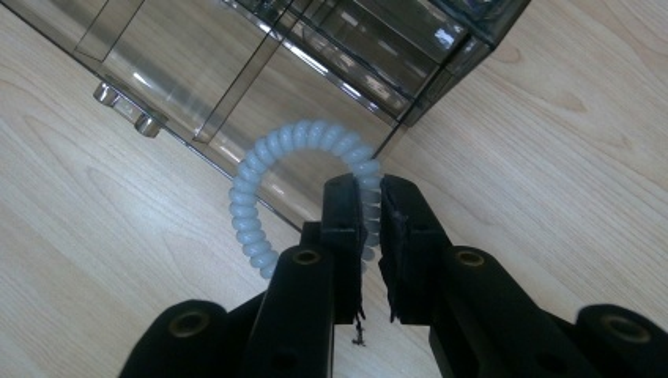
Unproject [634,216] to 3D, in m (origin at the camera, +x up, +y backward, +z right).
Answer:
(-0.017, -0.210, 0.186)

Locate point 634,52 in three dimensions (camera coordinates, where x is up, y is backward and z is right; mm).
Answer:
(86, -215, 190)

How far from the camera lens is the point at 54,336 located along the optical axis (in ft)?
0.656

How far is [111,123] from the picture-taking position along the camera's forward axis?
0.206 m

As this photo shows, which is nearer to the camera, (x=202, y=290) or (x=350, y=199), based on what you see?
(x=350, y=199)

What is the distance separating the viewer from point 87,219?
203mm

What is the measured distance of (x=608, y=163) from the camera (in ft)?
0.693

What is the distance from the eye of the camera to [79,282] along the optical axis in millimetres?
201

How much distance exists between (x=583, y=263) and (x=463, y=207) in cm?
8.2

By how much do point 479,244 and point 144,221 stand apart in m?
0.202

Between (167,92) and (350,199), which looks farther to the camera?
(167,92)

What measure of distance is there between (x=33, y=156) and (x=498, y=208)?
28.3 centimetres

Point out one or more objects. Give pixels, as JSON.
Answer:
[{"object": "pale coil band", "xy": [271, 169]}]

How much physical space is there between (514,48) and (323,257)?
0.686ft

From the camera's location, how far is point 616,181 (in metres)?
0.211

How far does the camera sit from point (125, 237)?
20.3 cm

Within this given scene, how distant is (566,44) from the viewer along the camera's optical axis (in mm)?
214
